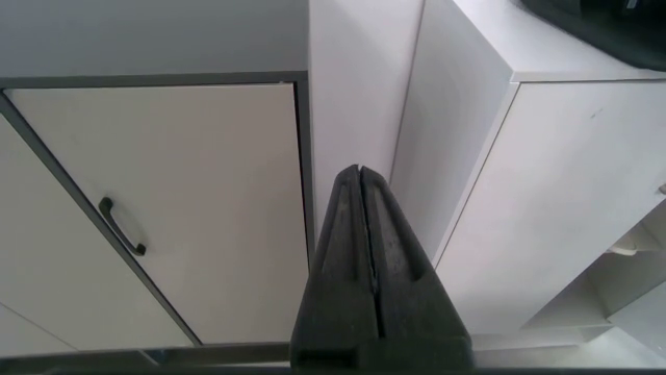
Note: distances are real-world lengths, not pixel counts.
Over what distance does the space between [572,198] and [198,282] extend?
50.4 cm

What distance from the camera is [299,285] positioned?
524 millimetres

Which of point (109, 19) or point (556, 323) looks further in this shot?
point (556, 323)

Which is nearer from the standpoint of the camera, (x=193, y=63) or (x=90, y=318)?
(x=193, y=63)

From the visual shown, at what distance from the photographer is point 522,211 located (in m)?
0.408

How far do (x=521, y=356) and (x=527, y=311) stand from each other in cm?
28.3

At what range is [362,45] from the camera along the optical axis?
20.95 inches

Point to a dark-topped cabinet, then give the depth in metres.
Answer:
(156, 208), 0.375 metres

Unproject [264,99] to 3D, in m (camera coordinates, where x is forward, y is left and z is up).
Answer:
(0.276, 0.052, 0.075)

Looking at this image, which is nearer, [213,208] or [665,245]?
[213,208]

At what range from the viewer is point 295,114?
28.7cm

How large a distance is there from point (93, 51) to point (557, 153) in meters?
0.435

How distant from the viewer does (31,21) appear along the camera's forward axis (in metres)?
0.333

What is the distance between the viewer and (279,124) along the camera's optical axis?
11.58 inches

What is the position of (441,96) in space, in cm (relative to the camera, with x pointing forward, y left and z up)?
(43.2, -14.1, 12.1)

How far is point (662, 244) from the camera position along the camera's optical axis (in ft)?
2.076

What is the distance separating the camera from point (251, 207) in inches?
14.82

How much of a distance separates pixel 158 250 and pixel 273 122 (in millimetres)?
260
